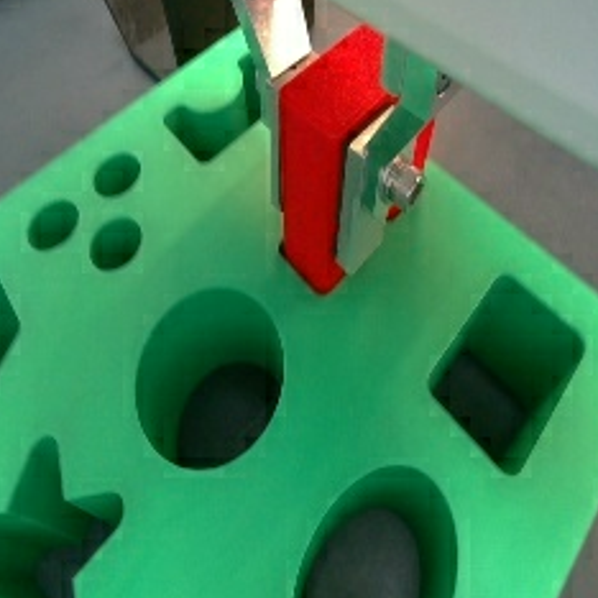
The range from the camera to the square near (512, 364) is 17.8 centimetres.
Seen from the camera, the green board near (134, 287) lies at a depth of 15.9 centimetres.
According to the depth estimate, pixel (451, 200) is 17.2 centimetres from the camera.
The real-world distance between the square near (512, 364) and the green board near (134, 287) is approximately 16.4 centimetres.
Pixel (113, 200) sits 17.9 centimetres from the camera.
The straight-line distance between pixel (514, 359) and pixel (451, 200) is 6.0 centimetres.
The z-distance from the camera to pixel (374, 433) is 13.2 centimetres.
